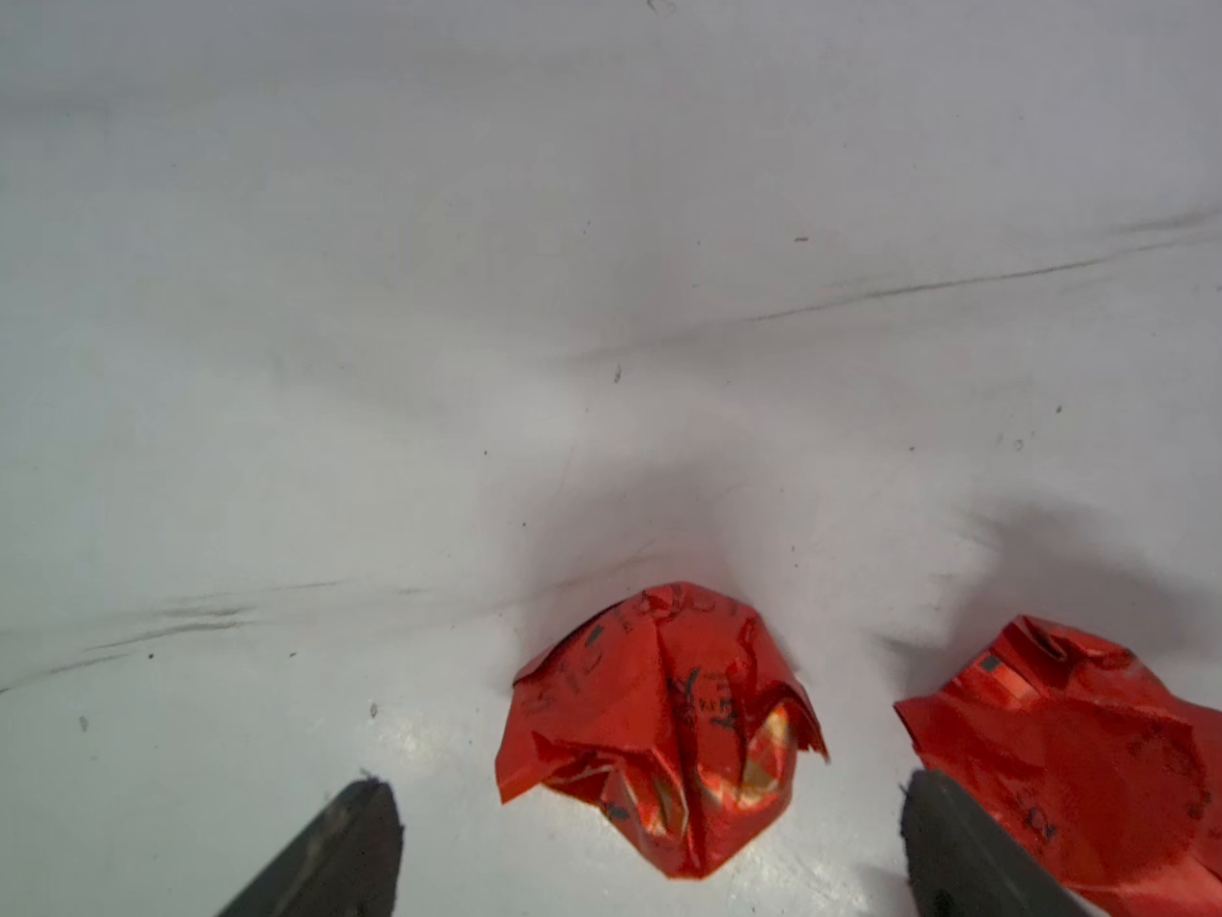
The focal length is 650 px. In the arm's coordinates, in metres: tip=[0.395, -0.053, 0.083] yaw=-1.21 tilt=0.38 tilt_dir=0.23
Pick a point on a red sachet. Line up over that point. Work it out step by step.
Red sachet: pixel (660, 715)
Spot straight below the gripper: (606, 688)
Error right in the picture ≈ 0.010 m
Error up in the picture ≈ -0.003 m
Picture right, in the arm's axes = (cos(yaw), sin(yaw)) = (cos(-1.21), sin(-1.21)) = (0.353, -0.936)
Picture up, in the arm's axes = (-sin(yaw), cos(yaw)) = (0.936, 0.353)
Move = error right * picture right + error up * picture up = 0.010 * (0.353, -0.936) + (-0.003) * (0.936, 0.353) = (0.001, -0.010) m
New position = tip + move = (0.395, -0.053) + (0.001, -0.010) = (0.396, -0.063) m
Length of the move = sqrt(0.001^2 + (-0.010)^2) = 0.010 m
Already lined up (within 0.02 m)? 0.010 < 0.02, so yes
